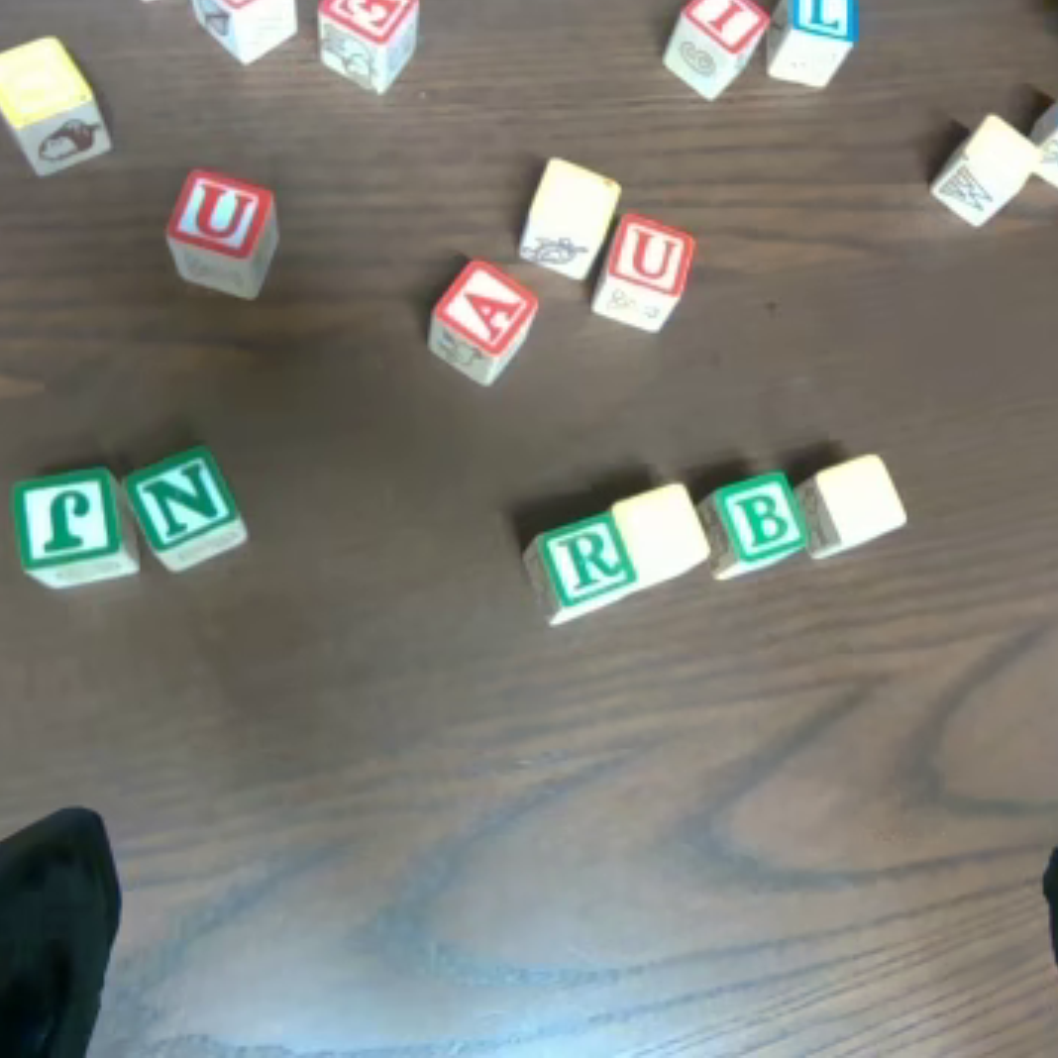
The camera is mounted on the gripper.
Query: Tell me whether the green-lettered block at (182, 503) is left or right of the pale block at (649, 254) in the image.
A: right B: left
Result: B
Query: In this photo, would you say the pale block at (649, 254) is down or up from the green-lettered block at (182, 503)?
A: up B: down
Result: A
Query: For grasp planning: is the width of the pale block at (649, 254) less than 2 cm?
A: Yes B: No
Result: B
Query: Estimate the width of the green-lettered block at (182, 503): is it below 5.9 cm?
A: No B: Yes
Result: B
